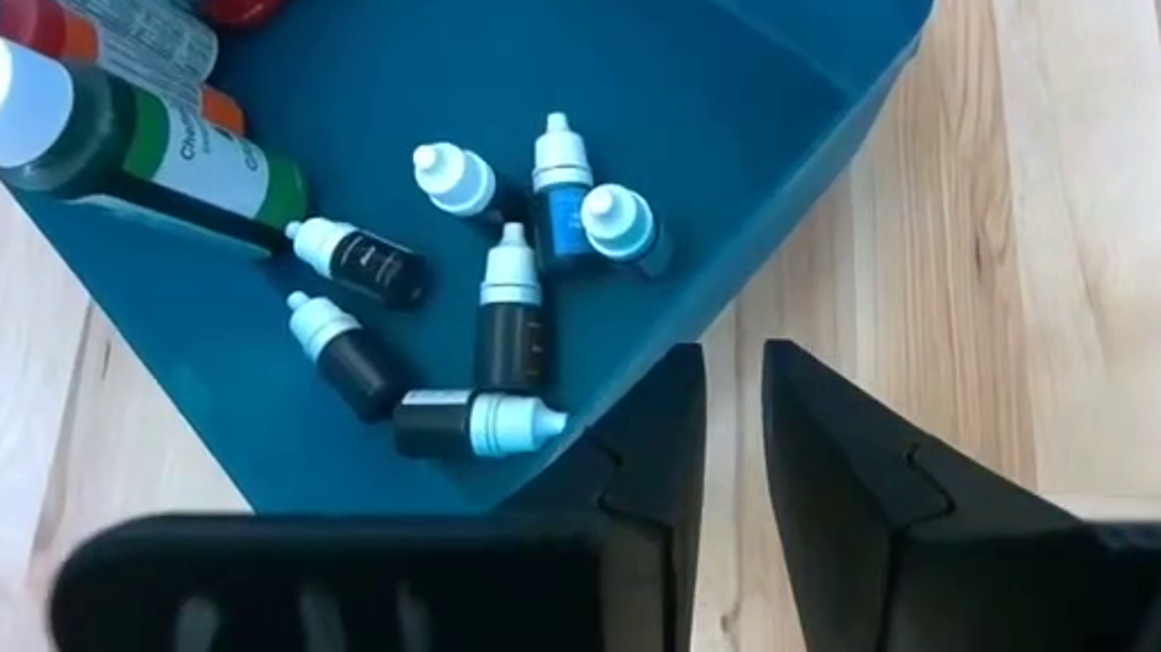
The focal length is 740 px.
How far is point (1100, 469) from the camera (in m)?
0.185
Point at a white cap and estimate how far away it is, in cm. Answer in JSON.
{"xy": [7, 92], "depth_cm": 16.0}
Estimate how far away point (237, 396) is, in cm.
18.8
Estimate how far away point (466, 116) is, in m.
0.246
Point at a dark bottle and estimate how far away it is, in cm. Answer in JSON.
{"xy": [512, 355], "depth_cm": 20.4}
